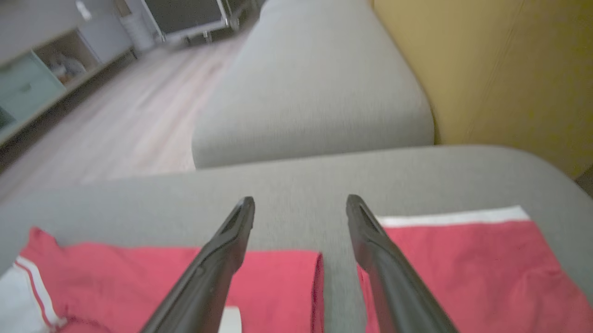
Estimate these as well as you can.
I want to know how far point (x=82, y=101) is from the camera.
77.2 inches
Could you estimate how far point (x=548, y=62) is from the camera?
11.4 inches
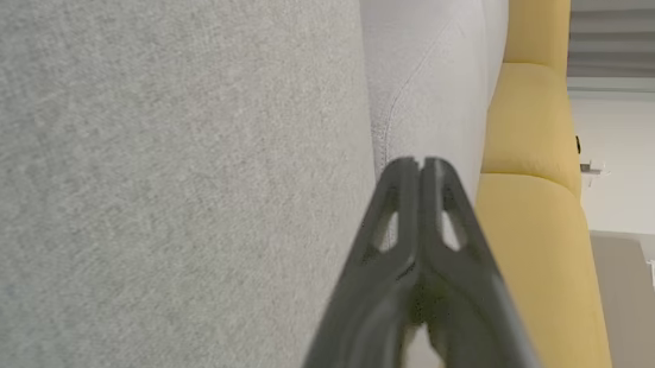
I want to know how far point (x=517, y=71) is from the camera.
101.7 inches
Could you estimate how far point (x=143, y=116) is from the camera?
6.4 inches
